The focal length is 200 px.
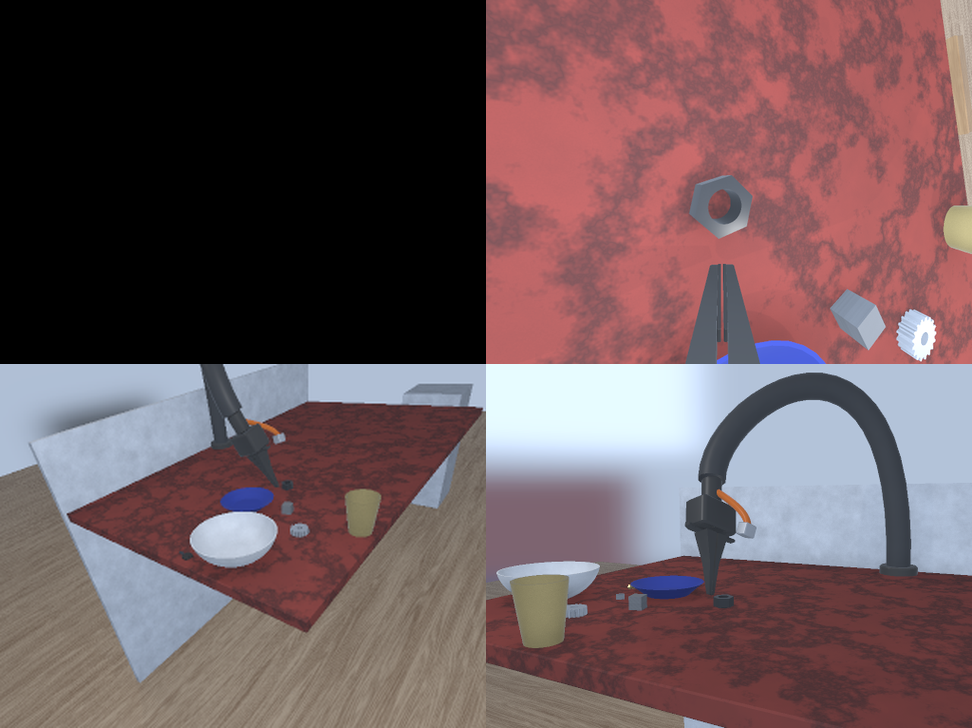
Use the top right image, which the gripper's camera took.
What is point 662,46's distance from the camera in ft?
0.377

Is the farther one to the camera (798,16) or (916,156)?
(916,156)

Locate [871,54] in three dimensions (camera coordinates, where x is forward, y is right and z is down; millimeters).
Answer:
(182, 132, -118)

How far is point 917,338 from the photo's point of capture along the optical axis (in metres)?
0.192

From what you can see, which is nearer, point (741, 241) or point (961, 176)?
point (741, 241)

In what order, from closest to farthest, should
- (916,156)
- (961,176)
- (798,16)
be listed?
(798,16) → (916,156) → (961,176)

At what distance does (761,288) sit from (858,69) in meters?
0.203

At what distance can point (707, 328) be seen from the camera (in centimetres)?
7.4

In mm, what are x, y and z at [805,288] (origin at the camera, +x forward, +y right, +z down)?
(156, 61, 85)

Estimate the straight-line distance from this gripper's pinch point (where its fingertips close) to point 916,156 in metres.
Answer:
0.239

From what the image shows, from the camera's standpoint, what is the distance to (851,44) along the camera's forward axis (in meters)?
0.173

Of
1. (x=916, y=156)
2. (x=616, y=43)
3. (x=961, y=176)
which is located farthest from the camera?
(x=961, y=176)

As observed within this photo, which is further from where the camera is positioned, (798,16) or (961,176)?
(961,176)

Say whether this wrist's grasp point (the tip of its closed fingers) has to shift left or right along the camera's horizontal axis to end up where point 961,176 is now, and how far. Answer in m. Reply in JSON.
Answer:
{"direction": "right", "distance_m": 0.296}

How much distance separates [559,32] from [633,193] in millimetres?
86

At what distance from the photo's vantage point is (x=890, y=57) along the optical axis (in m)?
0.192

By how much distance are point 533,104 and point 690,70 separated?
0.266 feet

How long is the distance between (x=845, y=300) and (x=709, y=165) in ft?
0.528

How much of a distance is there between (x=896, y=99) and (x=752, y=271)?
21.7 centimetres

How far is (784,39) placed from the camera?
0.146m

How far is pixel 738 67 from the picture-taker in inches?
5.23

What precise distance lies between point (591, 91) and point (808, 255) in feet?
0.593

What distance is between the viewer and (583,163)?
0.101 metres

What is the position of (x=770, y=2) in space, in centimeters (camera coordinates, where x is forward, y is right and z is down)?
(14.1, 3.0, -13.0)

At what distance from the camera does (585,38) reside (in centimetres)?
10.1

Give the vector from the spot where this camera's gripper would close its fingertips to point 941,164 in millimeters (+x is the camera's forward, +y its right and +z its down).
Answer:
(116, 253, -71)
